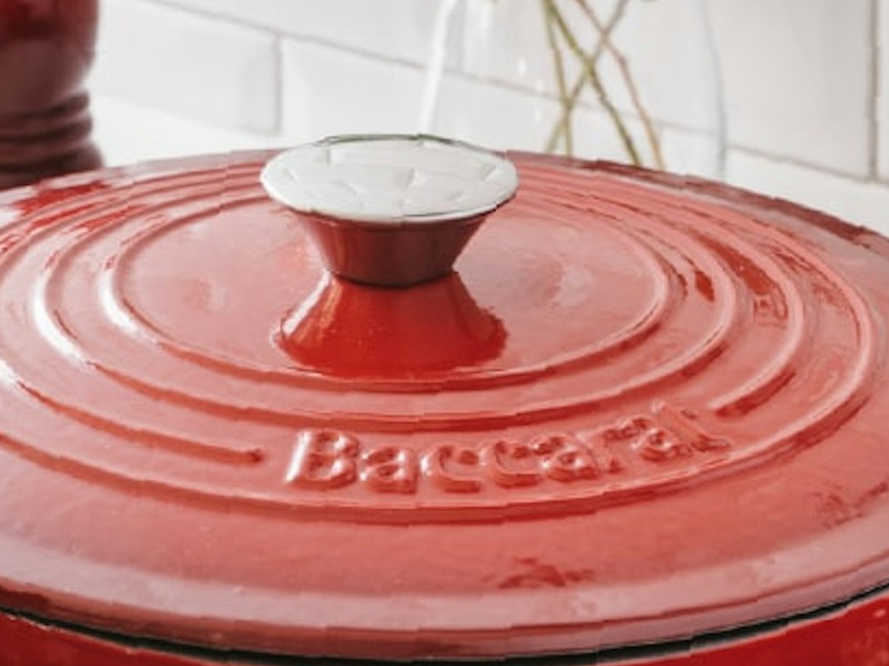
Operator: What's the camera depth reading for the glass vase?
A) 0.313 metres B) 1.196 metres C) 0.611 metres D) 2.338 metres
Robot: B
